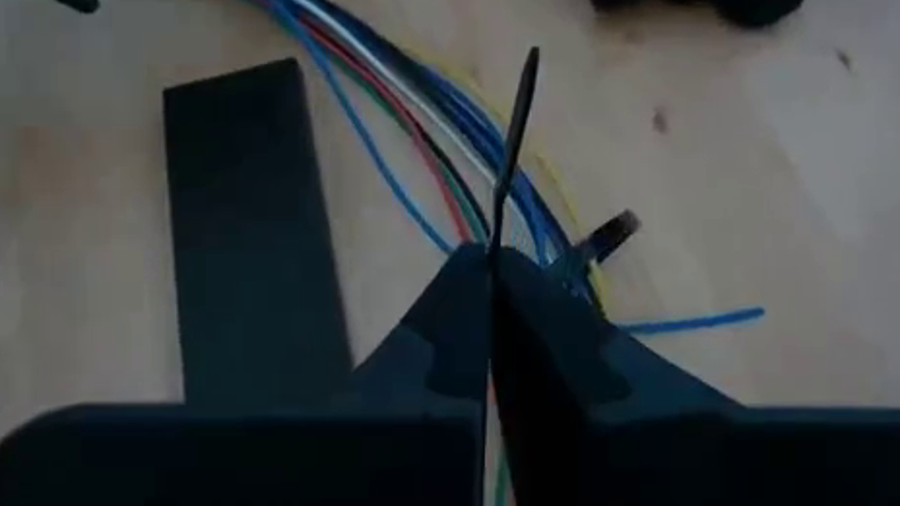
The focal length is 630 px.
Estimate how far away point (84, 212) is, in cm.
23.1
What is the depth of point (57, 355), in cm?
20.9
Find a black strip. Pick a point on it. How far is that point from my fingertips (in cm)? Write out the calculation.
Where the fingertips would meet: at (491, 275), depth ≈ 10.9 cm
Black strip: at (260, 318), depth ≈ 20.6 cm
Ahead = object depth − fingertip depth = 20.6 − 10.9 = 9.7 cm
Right of the fingertips ≈ -6.6 cm
Down from the fingertips ≈ 3.1 cm
Straight-line distance = √(ahead² + right² + down²) = √(9.7² + (-6.6)² + 3.1²) = 12.1 cm
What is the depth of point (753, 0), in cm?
22.8
